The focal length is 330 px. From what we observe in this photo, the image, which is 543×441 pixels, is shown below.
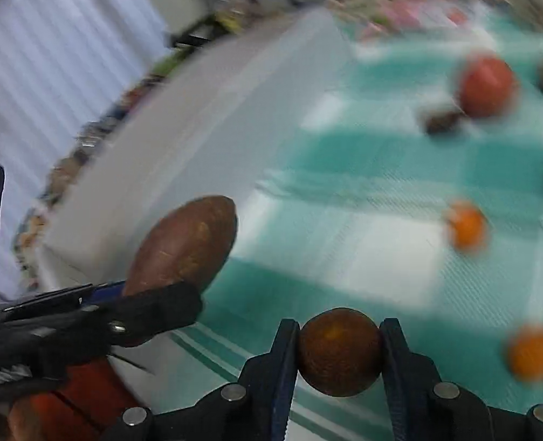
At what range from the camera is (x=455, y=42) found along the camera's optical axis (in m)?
0.37

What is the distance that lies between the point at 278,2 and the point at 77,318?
5.340ft

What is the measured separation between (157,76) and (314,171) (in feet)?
4.66

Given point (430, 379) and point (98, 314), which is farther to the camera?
point (98, 314)

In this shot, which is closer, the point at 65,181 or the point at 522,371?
the point at 522,371

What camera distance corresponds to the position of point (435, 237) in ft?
0.70

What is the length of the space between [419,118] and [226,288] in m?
0.25

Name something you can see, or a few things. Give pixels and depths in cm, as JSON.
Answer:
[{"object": "small round brown fruit", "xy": [340, 352], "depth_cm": 9.0}, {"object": "red fruit", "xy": [488, 85], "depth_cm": 22.1}, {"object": "sweet potato", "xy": [186, 245], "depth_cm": 14.1}]

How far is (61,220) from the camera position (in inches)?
17.82

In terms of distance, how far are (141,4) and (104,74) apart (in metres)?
0.76

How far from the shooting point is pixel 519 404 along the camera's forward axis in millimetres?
119

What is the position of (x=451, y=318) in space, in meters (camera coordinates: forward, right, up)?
(0.173, 0.107, -0.059)

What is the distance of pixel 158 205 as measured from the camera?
0.27 m

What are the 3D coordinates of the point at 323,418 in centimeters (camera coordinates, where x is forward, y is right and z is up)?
(17.7, 2.7, -12.1)

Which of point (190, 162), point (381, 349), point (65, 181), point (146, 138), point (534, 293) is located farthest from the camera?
point (65, 181)

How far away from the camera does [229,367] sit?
23.7 cm

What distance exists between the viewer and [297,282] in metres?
0.25

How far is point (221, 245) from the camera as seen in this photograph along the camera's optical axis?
0.15 metres
